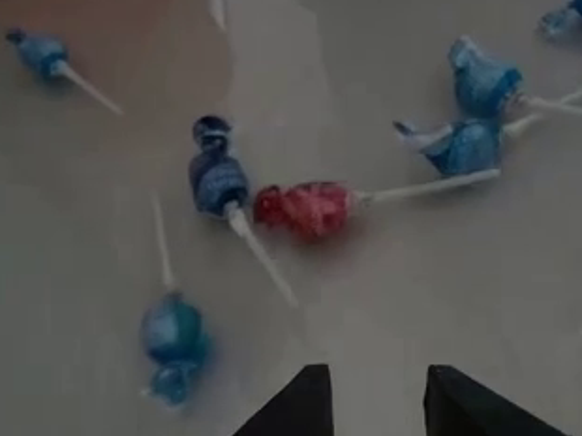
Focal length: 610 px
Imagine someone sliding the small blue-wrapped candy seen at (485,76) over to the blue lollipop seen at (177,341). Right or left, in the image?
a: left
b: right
a
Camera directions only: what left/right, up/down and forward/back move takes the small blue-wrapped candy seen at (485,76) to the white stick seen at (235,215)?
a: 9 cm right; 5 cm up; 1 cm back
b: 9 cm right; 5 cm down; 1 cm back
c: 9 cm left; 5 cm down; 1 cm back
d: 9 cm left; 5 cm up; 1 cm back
c
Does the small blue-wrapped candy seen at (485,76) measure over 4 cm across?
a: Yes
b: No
b
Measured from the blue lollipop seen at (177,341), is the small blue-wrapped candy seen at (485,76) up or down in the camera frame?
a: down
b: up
b
